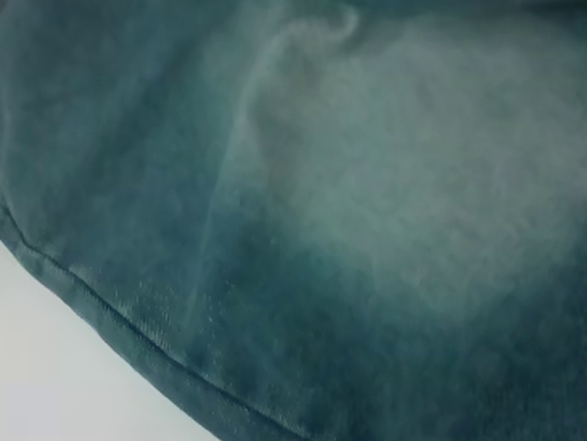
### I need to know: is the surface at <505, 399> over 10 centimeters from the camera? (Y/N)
Y

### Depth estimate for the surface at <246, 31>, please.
37.1 centimeters

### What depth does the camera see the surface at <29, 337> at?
39.4 centimeters

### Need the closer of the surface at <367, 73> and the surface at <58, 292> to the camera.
the surface at <367, 73>

